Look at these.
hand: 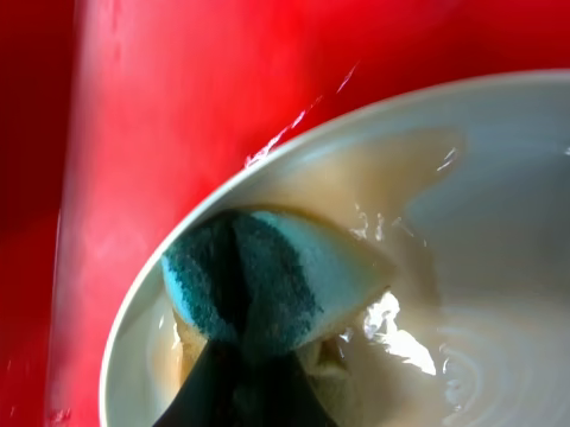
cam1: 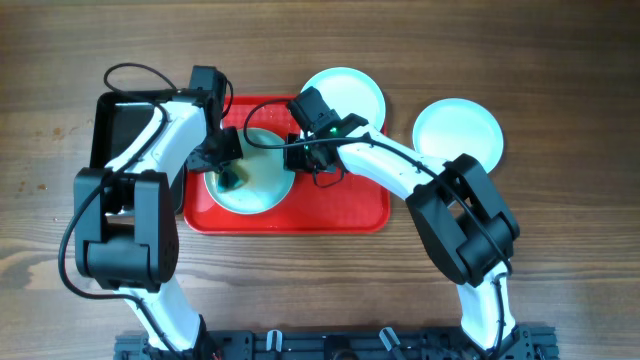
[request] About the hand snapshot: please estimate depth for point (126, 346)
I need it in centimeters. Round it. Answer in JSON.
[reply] {"value_cm": 10}
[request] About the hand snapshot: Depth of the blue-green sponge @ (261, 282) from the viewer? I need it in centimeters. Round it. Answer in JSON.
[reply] {"value_cm": 9}
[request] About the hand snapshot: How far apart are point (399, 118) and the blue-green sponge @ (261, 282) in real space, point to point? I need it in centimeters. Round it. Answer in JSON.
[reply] {"value_cm": 5}
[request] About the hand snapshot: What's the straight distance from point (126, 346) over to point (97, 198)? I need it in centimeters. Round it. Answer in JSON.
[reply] {"value_cm": 4}
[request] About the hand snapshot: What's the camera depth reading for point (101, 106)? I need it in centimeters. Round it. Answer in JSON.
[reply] {"value_cm": 8}
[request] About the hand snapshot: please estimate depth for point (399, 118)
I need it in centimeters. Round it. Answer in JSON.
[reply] {"value_cm": 8}
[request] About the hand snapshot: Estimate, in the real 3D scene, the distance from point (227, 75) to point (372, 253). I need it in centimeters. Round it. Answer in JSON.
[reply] {"value_cm": 5}
